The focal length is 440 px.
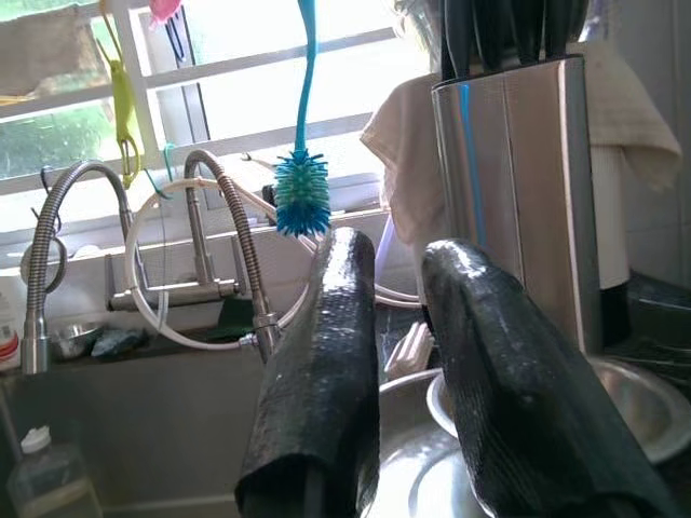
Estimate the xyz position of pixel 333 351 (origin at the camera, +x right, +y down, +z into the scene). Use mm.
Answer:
(-2, 14, 59)

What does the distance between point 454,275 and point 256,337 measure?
0.39 metres

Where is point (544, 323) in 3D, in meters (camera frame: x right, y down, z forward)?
(0.030, 0.011, 0.064)

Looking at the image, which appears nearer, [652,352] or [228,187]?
[652,352]

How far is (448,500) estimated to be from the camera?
22.0 centimetres

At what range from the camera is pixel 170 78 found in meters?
0.57

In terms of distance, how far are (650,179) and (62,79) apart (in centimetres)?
73.4

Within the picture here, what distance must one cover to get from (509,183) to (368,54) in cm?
35.8

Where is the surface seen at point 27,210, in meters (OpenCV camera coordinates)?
(-0.513, -0.065, 0.683)

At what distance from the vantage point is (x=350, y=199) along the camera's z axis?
64.1 centimetres

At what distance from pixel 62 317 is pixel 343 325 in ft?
2.37

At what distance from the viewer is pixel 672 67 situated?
50.7 cm

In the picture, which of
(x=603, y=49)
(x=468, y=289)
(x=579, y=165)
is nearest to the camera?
(x=468, y=289)

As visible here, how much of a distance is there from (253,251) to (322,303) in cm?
38.2

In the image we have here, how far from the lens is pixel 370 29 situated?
1.841 feet

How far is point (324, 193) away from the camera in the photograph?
1.428ft

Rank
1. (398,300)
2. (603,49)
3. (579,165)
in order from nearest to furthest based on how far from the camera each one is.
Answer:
(579,165) < (603,49) < (398,300)

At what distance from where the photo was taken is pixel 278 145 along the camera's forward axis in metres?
0.61

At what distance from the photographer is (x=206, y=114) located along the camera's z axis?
0.65 m

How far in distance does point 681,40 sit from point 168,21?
0.65 meters

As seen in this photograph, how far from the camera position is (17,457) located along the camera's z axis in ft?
1.97

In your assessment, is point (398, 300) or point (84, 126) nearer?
point (398, 300)

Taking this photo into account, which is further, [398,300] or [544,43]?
[398,300]
